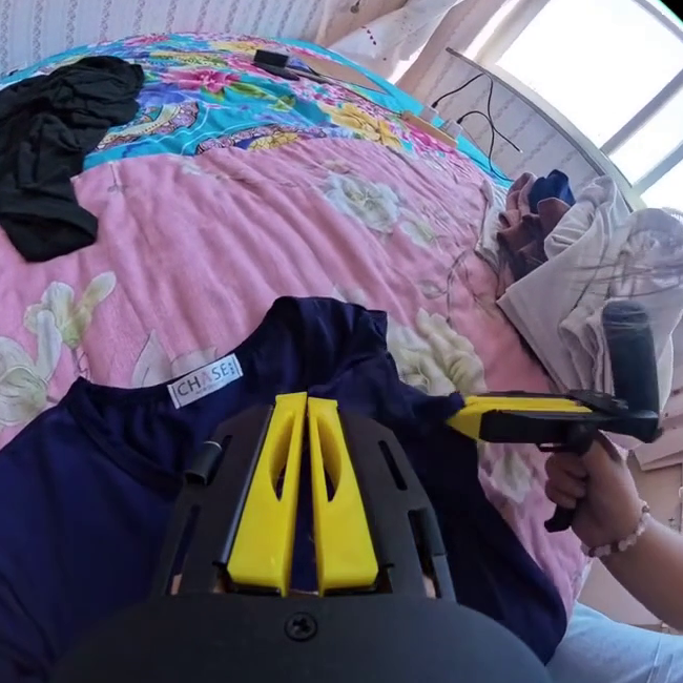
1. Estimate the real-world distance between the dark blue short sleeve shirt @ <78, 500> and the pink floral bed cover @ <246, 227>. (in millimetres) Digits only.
278
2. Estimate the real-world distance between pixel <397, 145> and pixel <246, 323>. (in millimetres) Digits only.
626
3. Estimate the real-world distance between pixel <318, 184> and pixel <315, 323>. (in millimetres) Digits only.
227
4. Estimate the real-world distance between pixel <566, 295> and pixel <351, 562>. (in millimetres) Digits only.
456
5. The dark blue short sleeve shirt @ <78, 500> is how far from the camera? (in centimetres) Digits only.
12.2
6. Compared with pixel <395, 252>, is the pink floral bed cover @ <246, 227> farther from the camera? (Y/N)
N.
